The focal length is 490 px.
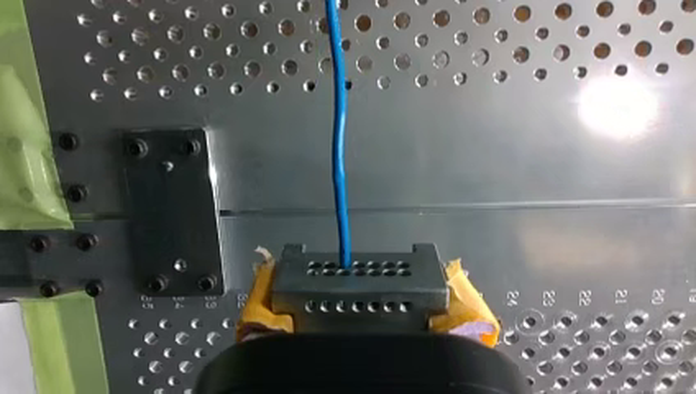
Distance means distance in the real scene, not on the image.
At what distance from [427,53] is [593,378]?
21.2 centimetres

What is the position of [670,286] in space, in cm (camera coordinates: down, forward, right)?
(4.2, 27.7, 17.9)

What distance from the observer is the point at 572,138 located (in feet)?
0.860

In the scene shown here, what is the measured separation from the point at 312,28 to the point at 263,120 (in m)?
0.055

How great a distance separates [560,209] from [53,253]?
299mm

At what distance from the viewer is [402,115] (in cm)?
26.6

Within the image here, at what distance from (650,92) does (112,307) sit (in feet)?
1.080

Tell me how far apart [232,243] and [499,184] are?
15.7cm

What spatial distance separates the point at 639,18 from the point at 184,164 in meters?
0.248

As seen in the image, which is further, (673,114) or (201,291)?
(201,291)

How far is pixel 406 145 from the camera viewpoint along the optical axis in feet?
0.886

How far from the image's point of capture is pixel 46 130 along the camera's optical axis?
0.930 ft

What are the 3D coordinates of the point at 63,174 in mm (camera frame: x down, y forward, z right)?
(-21, 290, -167)

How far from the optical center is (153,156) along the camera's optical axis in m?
0.279

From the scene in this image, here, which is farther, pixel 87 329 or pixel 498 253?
pixel 87 329

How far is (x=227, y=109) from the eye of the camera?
0.273 m

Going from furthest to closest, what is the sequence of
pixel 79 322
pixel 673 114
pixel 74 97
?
pixel 79 322, pixel 74 97, pixel 673 114

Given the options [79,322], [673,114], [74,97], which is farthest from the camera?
[79,322]

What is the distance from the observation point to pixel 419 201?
0.910 feet

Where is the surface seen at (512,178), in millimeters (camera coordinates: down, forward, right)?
(-18, 270, 89)

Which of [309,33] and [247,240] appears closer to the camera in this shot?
[309,33]

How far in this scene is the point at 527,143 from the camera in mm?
265

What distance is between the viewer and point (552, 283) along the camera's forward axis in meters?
0.282
